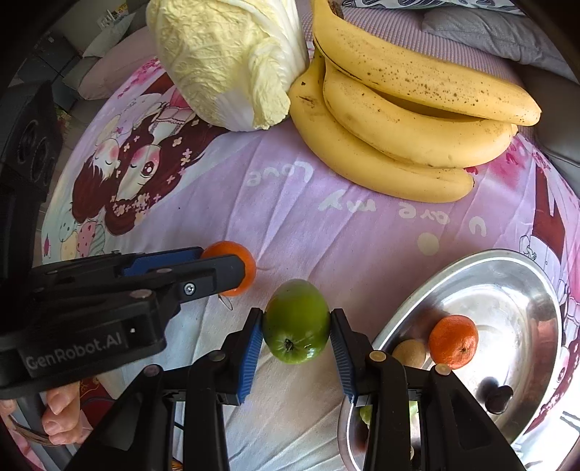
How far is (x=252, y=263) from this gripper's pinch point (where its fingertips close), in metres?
0.05

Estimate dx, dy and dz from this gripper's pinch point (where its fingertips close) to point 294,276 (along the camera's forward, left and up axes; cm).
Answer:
(3.9, 0.1, 2.0)

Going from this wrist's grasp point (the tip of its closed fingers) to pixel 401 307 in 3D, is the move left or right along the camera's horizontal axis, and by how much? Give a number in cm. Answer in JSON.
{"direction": "right", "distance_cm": 6.5}

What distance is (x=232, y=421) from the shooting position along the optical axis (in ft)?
0.51

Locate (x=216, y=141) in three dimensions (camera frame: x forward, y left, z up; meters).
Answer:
(0.202, 0.082, 0.120)

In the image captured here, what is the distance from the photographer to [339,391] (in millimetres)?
148

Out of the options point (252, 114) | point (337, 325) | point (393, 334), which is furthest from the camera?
point (252, 114)

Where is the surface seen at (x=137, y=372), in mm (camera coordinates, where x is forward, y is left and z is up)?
(178, 175, -131)

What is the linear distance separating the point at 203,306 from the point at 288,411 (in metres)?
0.11

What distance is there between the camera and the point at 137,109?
23.5cm

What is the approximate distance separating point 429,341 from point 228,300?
6.35 inches

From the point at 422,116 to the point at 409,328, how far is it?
15.1cm

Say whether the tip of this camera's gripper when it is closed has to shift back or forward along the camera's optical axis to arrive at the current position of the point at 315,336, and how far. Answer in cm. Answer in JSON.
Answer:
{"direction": "back", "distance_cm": 2.7}

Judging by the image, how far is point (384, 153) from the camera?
0.441 feet

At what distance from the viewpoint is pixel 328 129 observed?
0.473ft

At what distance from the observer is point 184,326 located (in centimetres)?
17.7

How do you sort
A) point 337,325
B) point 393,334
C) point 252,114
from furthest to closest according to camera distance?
point 252,114
point 393,334
point 337,325

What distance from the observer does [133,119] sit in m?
0.23

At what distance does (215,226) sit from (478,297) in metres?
0.24

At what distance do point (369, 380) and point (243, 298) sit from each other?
0.12 meters

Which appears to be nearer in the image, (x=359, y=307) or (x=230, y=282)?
(x=230, y=282)

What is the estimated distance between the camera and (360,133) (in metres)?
0.13

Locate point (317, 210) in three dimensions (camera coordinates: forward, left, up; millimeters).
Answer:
(173, -19, 35)

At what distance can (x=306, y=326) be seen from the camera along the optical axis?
10.1 centimetres

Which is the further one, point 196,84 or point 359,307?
point 359,307

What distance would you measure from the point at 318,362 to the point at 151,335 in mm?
134
